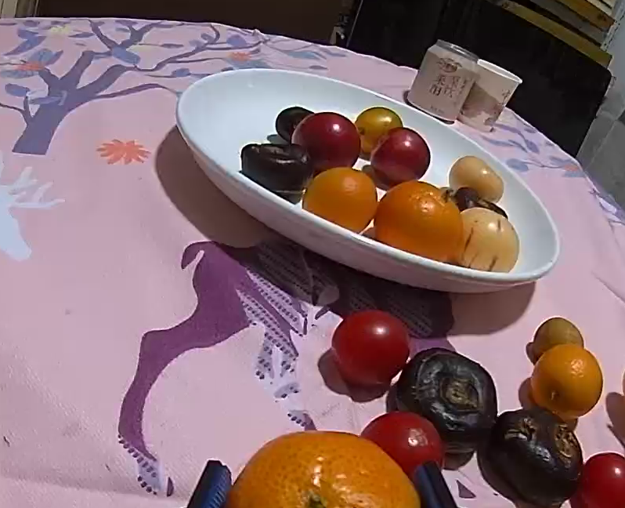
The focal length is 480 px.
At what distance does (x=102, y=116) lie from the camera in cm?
30.7

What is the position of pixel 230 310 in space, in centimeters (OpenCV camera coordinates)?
(-3.3, 2.2, 19.1)

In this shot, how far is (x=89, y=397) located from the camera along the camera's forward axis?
0.14 meters

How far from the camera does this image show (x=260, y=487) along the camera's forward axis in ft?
0.30

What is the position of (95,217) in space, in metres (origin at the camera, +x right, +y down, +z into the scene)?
(-0.105, -0.021, 0.219)

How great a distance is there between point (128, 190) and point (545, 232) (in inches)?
10.13

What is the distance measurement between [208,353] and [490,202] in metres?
0.22

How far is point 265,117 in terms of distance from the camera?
34.0 cm

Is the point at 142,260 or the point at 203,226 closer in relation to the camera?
the point at 142,260

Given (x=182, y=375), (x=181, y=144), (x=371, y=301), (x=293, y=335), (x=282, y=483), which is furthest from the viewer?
(x=181, y=144)

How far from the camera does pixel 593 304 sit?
30.3cm

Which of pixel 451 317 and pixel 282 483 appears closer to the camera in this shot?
pixel 282 483

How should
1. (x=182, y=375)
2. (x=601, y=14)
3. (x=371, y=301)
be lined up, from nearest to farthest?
(x=182, y=375) → (x=371, y=301) → (x=601, y=14)

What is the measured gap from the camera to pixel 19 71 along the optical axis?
0.35 meters

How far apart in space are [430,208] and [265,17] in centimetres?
123.1

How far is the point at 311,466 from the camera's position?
0.09 metres

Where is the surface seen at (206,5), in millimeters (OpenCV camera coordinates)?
(-286, -701, 1188)

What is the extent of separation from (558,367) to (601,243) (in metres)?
0.26

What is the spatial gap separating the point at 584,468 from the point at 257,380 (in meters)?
0.14

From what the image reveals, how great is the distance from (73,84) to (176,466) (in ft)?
1.10

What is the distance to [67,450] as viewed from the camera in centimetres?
12.4

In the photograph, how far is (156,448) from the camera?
13.5 cm

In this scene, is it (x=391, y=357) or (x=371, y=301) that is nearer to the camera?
(x=391, y=357)
